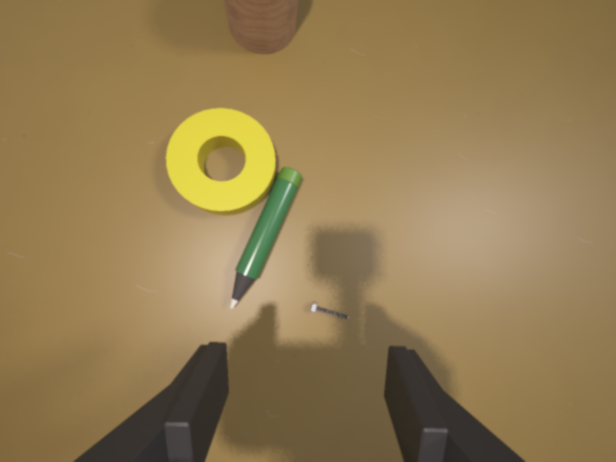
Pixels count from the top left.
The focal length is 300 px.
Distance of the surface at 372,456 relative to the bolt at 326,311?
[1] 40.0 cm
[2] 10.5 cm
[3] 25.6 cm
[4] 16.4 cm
2
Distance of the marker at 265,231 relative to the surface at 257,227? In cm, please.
0.6 cm.
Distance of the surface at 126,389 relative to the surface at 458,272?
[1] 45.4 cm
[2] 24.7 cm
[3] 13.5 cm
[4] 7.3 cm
2
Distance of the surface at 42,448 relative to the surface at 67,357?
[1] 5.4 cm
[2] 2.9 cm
1
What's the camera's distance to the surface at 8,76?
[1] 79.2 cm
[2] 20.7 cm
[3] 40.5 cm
2
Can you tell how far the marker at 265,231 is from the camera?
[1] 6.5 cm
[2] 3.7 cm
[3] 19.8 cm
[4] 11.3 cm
3
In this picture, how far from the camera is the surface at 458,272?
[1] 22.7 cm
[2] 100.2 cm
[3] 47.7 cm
1
